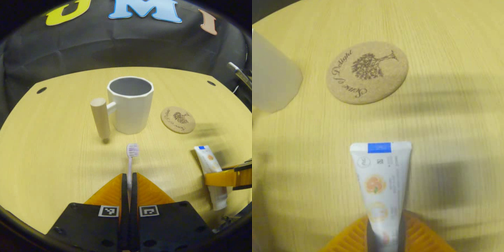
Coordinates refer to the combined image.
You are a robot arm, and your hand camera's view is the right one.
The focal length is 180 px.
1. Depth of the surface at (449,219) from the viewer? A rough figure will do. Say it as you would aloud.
Five inches
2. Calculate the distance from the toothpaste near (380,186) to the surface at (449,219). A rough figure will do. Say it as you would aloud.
Three inches
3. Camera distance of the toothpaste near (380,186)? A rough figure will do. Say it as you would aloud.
Five inches
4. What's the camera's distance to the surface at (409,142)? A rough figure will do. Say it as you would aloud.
Six inches
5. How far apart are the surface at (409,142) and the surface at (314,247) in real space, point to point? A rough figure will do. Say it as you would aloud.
Six inches
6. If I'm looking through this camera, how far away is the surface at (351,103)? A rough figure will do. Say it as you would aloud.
Seven inches
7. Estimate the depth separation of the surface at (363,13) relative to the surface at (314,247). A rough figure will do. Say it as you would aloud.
Four inches
